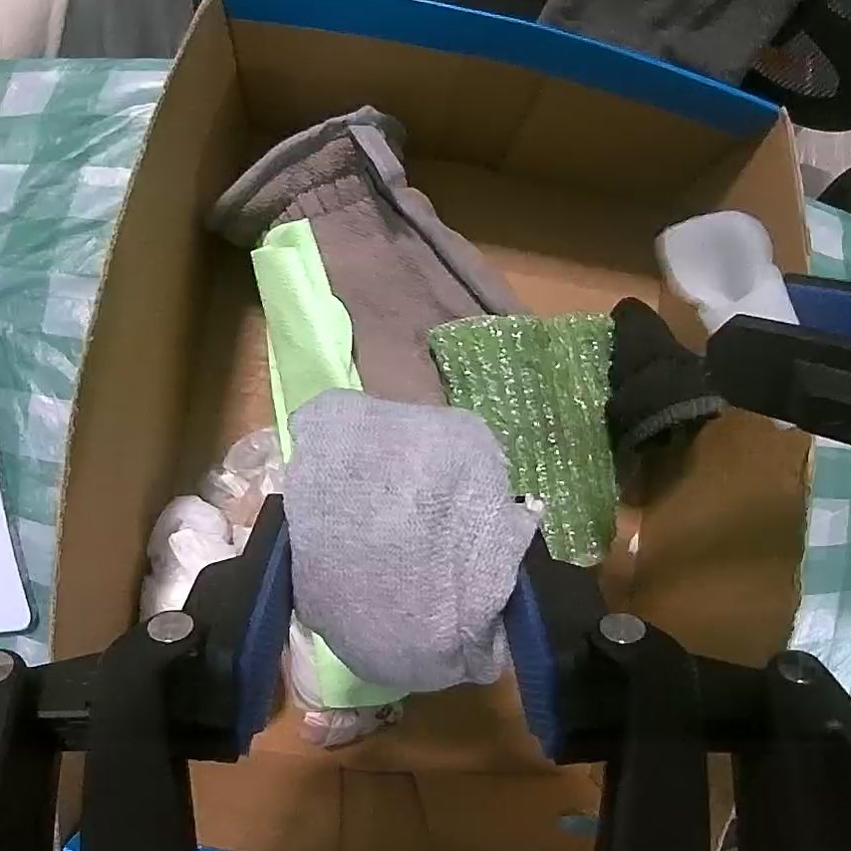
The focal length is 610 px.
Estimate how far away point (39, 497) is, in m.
0.25
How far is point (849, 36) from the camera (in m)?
0.39
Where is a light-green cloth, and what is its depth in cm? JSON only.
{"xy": [531, 376], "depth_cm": 23.4}
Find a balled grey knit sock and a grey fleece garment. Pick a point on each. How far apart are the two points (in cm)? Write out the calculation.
Balled grey knit sock: pixel (409, 528), depth ≈ 9.8 cm
Grey fleece garment: pixel (404, 272), depth ≈ 23.6 cm
Gap in the image plane ≈ 6.0 cm
Depth gap = 23.6 - 9.8 = 13.8 cm
Total distance = √(gap in the image plane² + depth gap²) = √(6.0² + 13.8²) = 15.0 cm
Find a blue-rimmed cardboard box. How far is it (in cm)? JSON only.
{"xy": [553, 146], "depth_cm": 25.8}
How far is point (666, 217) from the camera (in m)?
0.29
